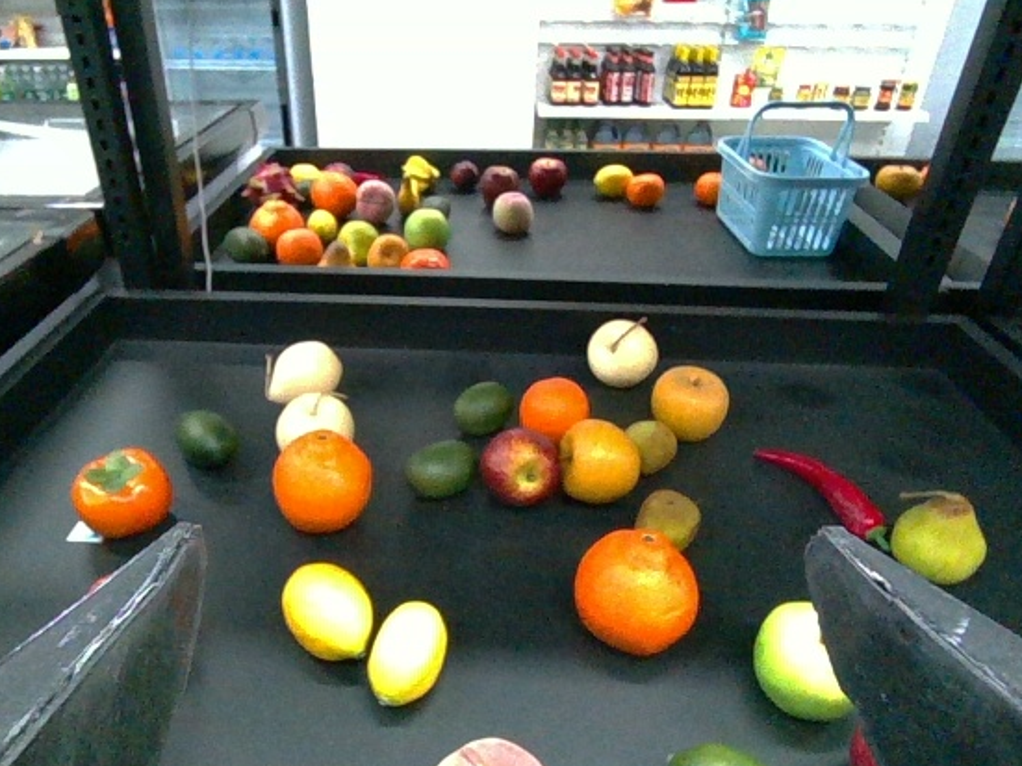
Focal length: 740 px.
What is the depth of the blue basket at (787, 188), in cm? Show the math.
True size ~ 29.9 cm
Edge pixels: (722, 178), (867, 178)
Apparent size = 867 - 722 = 145 px
Distance = focal length * true size / apparent size = 740 * 29.9 / 145 = 152.6 cm
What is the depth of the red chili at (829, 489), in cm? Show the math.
True size ~ 14.3 cm
Edge pixels: (778, 449), (883, 532)
Apparent size = sqrt((883 - 778)**2 + (532 - 449)**2) = 134 px
Distance = focal length * true size / apparent size = 740 * 14.3 / 134 = 79.0 cm
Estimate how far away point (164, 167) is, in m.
1.07
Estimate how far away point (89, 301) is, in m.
1.09
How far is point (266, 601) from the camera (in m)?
0.67
